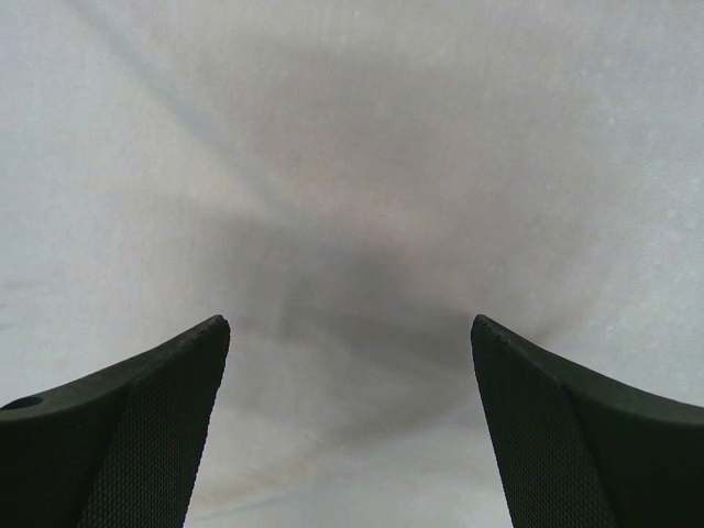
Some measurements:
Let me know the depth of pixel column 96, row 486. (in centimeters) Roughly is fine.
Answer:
7
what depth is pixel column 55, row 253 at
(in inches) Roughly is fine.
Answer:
7
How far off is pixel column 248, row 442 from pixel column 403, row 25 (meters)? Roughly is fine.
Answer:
0.18
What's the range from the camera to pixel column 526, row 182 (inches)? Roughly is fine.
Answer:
6
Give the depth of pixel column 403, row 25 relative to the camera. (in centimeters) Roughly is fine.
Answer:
13
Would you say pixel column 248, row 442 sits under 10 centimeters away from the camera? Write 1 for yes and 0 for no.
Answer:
0
